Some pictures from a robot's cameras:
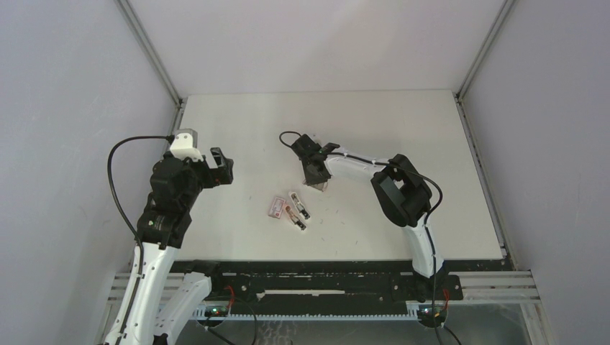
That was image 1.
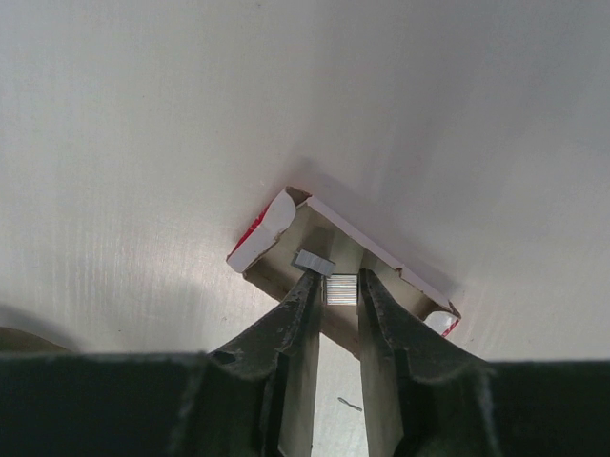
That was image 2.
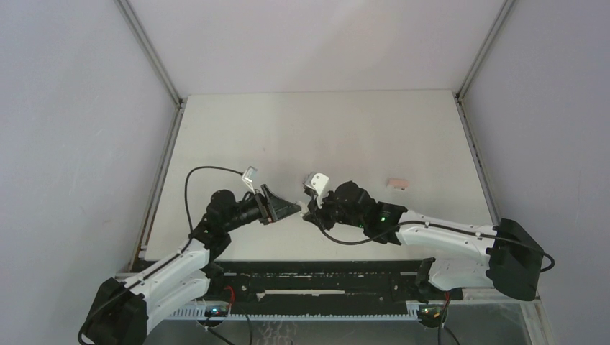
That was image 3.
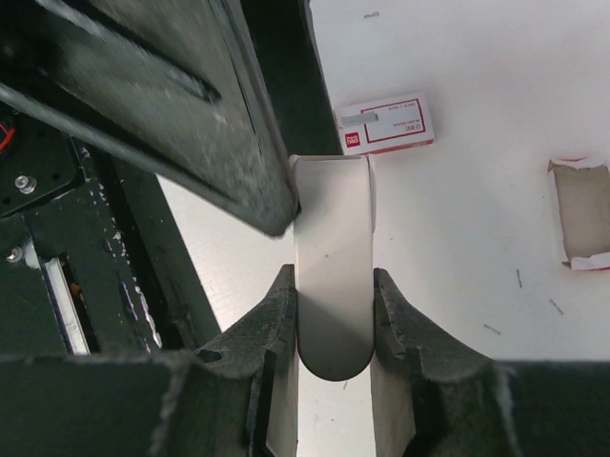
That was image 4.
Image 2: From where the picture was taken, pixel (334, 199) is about 141mm away.
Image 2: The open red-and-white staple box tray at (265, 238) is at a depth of 143mm.
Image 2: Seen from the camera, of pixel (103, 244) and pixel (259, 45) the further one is pixel (103, 244).
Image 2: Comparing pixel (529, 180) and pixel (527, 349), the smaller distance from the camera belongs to pixel (529, 180).
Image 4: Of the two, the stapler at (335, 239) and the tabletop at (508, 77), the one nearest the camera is the stapler.
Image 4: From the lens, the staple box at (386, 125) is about 289mm away.
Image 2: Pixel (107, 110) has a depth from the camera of 137mm.
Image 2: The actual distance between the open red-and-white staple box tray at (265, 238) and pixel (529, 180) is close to 92mm.
